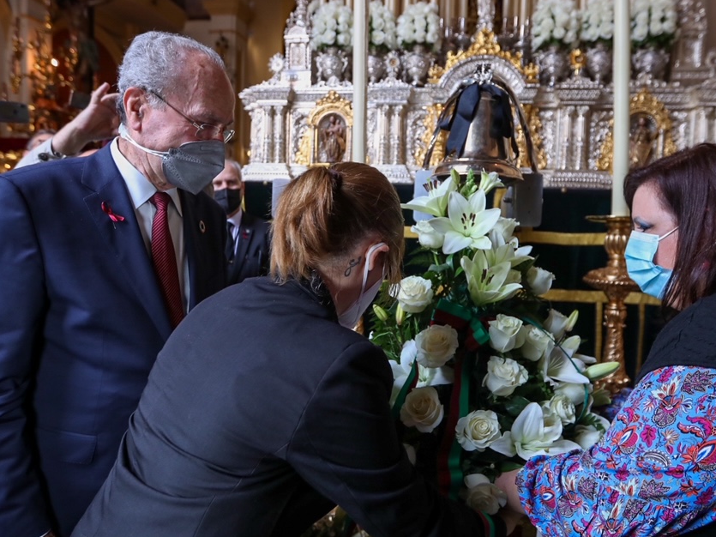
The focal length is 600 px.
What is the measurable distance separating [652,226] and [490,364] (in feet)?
1.51

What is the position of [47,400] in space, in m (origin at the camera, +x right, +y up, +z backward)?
(-0.68, -0.29, -1.37)

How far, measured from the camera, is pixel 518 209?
6.03 ft

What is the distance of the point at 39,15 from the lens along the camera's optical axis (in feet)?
28.1

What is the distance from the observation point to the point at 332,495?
945 millimetres

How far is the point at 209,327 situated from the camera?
3.47ft

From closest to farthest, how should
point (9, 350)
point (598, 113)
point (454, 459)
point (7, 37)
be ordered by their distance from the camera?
1. point (454, 459)
2. point (9, 350)
3. point (598, 113)
4. point (7, 37)

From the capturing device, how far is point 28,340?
4.30 feet

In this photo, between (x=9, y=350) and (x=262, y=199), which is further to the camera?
(x=262, y=199)

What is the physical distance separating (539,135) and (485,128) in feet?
8.93

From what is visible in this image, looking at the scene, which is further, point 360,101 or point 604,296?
point 604,296

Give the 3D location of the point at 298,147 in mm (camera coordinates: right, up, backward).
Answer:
(-427, 885, -4437)

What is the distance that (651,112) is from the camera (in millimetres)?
3987

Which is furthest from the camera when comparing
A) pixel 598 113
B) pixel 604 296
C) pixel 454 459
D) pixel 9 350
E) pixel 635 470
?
pixel 598 113

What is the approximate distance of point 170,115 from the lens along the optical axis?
1528 millimetres

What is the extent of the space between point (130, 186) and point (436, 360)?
2.97 ft

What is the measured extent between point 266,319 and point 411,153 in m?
3.60

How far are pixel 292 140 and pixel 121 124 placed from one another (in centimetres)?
292

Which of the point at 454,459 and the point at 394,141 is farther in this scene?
the point at 394,141

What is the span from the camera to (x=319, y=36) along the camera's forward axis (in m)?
4.43

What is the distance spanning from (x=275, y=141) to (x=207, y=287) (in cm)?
292

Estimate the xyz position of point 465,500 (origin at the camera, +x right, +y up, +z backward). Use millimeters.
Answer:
(197, -423, -1092)

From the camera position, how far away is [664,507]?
0.90m
